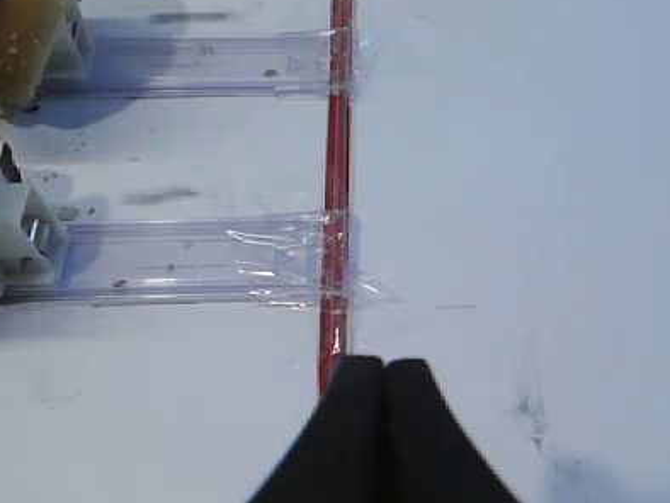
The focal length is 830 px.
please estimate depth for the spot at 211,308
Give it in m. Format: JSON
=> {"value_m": 0.313}
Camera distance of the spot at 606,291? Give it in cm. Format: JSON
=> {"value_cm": 30.8}
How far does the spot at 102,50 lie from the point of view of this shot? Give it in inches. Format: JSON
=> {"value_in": 15.2}
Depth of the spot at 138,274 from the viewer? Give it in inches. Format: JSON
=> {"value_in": 12.7}
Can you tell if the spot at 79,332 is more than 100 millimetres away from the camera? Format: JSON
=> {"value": true}
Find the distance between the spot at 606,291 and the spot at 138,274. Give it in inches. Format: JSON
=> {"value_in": 7.0}
